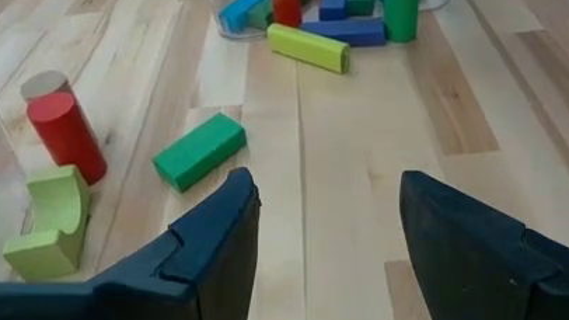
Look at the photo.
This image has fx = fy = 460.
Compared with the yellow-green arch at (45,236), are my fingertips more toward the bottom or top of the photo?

Top

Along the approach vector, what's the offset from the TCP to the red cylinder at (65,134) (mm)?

Roughly 167 millimeters

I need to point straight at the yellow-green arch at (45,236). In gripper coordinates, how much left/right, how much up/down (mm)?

Left: 143 millimeters / down: 91 millimeters

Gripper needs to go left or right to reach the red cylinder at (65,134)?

Left

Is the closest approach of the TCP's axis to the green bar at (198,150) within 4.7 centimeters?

No

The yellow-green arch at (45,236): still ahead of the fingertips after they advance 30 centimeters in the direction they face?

No

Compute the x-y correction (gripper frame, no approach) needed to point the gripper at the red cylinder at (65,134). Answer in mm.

Left: 151 millimeters / down: 53 millimeters

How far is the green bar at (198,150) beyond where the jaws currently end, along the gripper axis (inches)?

Roughly 7.2 inches

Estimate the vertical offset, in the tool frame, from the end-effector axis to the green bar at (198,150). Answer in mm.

Down: 71 millimeters

